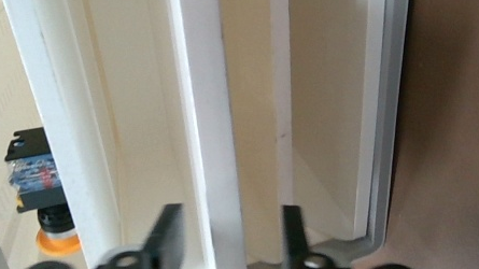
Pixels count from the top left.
Operator: Distance of the drawer at (205, 93) from the gripper fingertips? Reply in plain English.
Robot: Straight-line range from the fingertips to the drawer at (205, 93): 0.070 m.
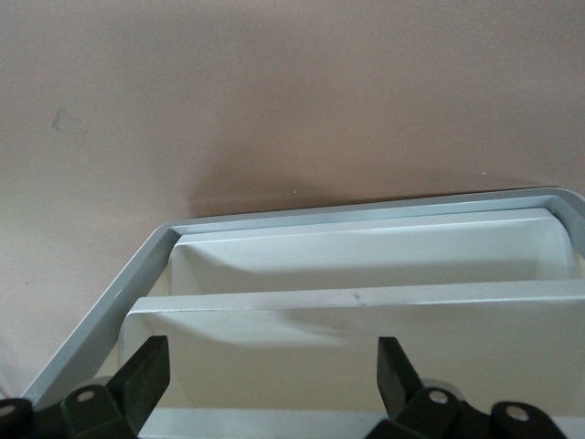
Operator: Distance of the drawer at (366, 312) from the gripper fingertips? Reply in plain English.
Robot: Straight-line range from the fingertips to the drawer at (366, 312): 0.051 m.
